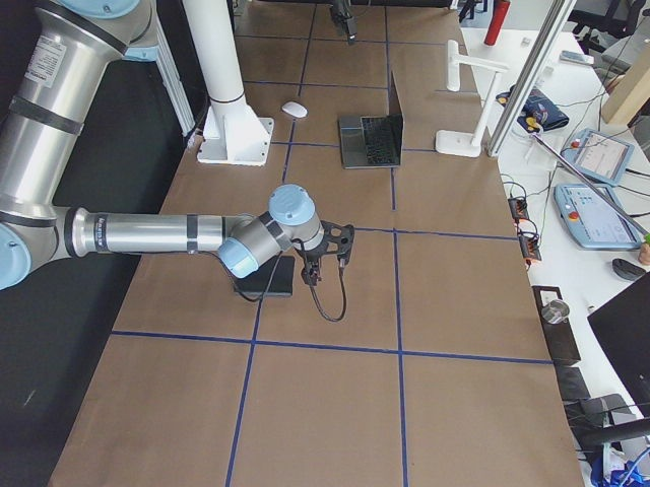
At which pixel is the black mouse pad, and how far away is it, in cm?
(281, 281), 112.7 cm
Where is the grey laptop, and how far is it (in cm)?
(377, 140), 149.5 cm
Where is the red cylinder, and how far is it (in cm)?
(499, 15), 200.6 cm
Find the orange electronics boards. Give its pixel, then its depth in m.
(529, 242), 1.289 m
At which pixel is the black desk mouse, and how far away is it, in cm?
(624, 269), 124.9 cm
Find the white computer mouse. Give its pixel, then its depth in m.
(297, 110), 1.567 m
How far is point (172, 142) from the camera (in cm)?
154.8
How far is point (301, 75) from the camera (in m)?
1.767
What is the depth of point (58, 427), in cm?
99.7
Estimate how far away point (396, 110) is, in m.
1.559
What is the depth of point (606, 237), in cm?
132.3
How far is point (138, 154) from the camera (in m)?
1.279
